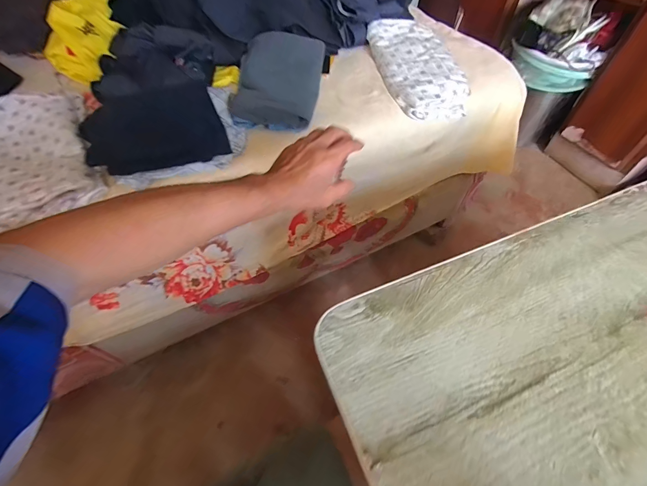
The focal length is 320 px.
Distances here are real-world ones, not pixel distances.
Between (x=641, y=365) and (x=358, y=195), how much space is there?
1.699 ft

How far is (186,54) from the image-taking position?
0.601 meters

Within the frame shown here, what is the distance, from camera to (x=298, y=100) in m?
0.628

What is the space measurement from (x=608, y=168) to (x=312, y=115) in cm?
126.8

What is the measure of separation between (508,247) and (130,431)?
952 mm

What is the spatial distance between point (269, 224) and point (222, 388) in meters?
0.516

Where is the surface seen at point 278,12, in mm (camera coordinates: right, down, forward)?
(-92, -468, 658)

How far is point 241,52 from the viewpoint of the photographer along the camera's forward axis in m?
0.695

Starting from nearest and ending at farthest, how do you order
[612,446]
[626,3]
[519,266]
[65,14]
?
[612,446] → [519,266] → [65,14] → [626,3]

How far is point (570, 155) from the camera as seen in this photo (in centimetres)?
132.5

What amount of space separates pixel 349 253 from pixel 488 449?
2.008ft

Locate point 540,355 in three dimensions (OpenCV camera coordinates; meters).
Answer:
(0.207, 0.107, 0.308)

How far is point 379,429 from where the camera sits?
27.3cm

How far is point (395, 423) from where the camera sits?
0.276 metres

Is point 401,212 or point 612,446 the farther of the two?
point 401,212

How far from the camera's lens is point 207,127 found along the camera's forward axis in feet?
1.830

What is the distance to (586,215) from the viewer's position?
1.350ft

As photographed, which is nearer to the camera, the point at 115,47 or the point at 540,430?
the point at 540,430

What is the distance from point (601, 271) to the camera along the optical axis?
36.2 centimetres

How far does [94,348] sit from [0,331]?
58.5 cm

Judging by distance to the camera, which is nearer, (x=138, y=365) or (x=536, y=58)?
(x=138, y=365)

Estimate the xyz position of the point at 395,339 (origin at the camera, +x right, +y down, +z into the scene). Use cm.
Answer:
(7.1, 9.4, 31.6)

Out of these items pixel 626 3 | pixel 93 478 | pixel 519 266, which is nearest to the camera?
pixel 519 266
